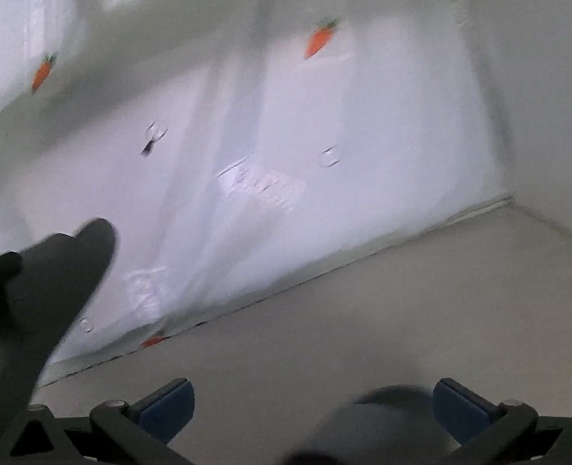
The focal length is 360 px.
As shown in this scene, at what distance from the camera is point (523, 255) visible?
17.74 inches

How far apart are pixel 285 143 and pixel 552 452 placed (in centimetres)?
53.9

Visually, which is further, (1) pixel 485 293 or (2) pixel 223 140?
(2) pixel 223 140

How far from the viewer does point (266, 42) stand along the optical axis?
1.638 feet

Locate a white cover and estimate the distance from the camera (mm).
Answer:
(226, 194), 572 mm

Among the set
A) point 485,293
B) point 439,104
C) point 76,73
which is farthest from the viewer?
point 439,104

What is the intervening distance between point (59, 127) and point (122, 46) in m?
0.162

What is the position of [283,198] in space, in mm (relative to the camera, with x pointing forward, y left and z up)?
(582, 5, 54)

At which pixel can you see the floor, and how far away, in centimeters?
(412, 311), 42.9 centimeters

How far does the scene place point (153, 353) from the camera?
21.28 inches

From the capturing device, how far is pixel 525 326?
329 millimetres

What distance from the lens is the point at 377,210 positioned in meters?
0.601

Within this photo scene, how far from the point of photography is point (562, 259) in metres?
0.408

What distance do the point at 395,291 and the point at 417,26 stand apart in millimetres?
430

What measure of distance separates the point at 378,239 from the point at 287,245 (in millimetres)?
157

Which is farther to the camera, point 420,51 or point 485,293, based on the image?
point 420,51

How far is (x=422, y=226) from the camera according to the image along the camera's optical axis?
0.618m

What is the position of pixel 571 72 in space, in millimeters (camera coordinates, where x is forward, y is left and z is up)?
(364, -387, 252)

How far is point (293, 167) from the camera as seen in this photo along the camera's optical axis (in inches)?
22.35
